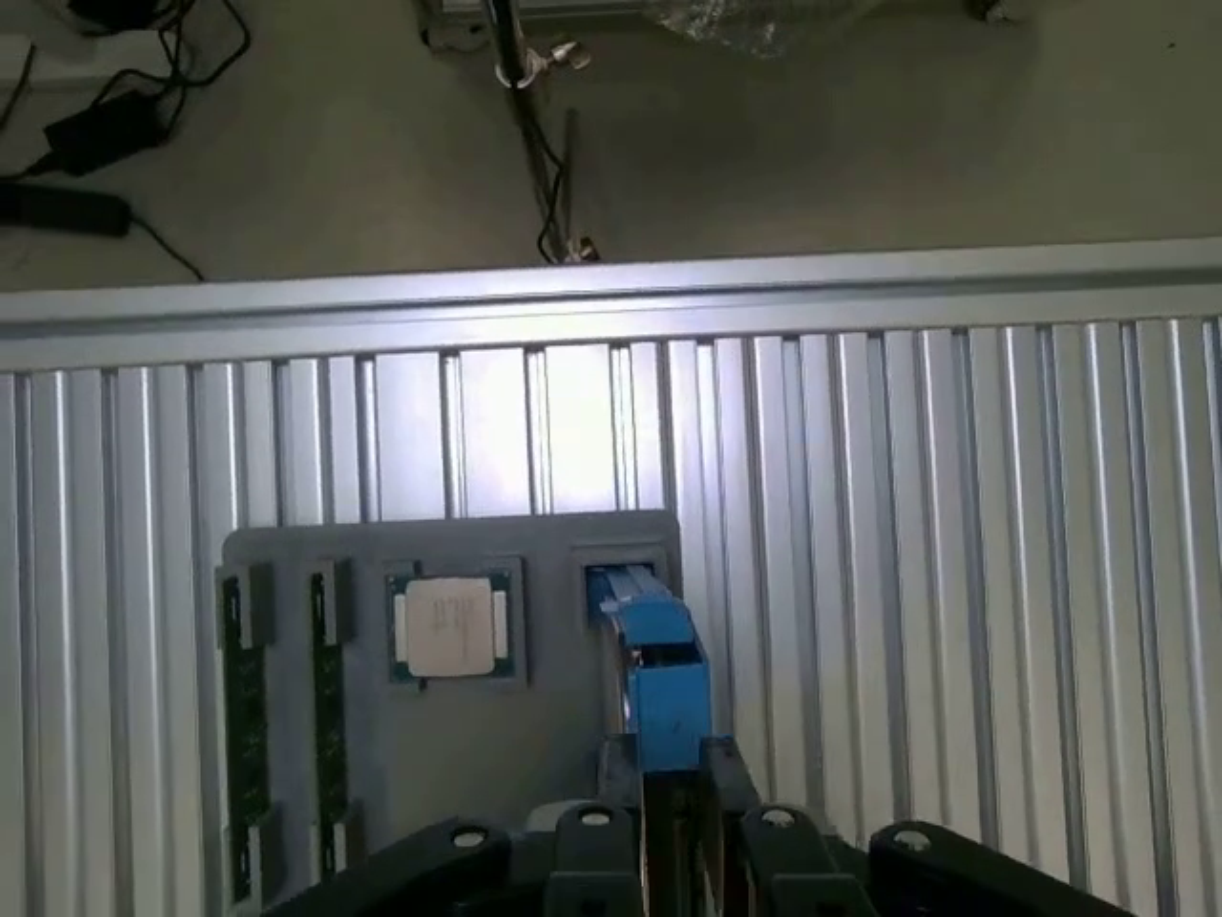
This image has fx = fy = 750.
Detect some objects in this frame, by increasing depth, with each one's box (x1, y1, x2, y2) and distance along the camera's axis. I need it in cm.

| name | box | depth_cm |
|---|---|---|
| green RAM module | [309, 565, 349, 881] | 31.3 |
| green RAM module | [220, 575, 269, 904] | 31.9 |
| gray plastic tray | [223, 512, 680, 911] | 33.5 |
| black power adapter | [44, 92, 166, 176] | 118.2 |
| black power adapter | [0, 183, 134, 237] | 118.3 |

